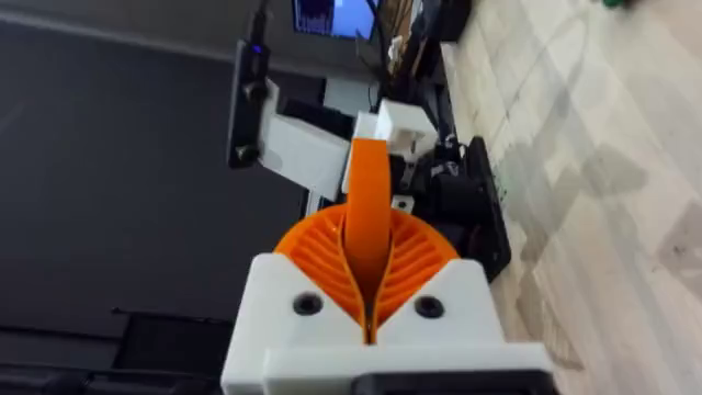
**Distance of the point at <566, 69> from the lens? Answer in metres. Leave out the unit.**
0.39

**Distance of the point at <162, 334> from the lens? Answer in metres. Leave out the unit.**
1.79

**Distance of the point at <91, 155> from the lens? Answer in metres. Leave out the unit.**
2.37

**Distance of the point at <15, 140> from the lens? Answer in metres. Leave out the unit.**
2.33

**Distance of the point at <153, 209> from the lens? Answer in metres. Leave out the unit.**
2.23

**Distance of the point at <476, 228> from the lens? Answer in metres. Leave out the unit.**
0.51

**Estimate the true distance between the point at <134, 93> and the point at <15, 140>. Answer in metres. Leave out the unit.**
0.71

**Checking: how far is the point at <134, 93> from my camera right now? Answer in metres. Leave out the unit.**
2.71

